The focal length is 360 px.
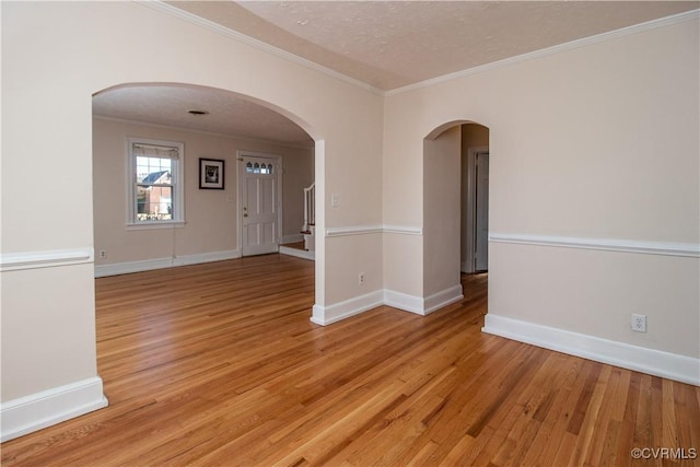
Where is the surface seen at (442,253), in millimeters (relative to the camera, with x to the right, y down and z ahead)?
(1055, 225, 4148)

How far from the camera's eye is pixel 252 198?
763 cm

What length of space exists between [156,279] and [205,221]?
65.7 inches

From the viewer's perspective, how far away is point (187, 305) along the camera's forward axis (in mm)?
4145

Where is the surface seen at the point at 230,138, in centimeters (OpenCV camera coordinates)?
(-234, -186, 711)

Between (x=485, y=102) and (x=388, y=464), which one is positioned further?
(x=485, y=102)

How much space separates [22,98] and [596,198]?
367cm

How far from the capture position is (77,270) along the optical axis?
6.64 feet

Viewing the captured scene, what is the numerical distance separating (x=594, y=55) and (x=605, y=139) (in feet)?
2.13

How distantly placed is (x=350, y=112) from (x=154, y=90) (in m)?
2.35

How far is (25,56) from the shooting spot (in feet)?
5.90

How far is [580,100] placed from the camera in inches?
111

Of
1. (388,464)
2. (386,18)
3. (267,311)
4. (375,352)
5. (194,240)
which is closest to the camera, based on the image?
(388,464)

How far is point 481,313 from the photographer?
3.86 meters

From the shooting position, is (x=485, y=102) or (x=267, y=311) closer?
(x=485, y=102)

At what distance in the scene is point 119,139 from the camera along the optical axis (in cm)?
575

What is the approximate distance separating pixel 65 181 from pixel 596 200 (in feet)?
11.6

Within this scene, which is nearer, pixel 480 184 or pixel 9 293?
pixel 9 293

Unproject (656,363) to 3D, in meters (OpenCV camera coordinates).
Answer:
(2.15, 0.91, 2.55)

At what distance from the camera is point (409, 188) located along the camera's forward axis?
3.94 m

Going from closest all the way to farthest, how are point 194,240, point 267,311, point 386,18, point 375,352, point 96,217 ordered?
point 386,18 < point 375,352 < point 267,311 < point 96,217 < point 194,240

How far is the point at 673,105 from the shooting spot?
2475mm

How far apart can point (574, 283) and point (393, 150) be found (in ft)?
7.21
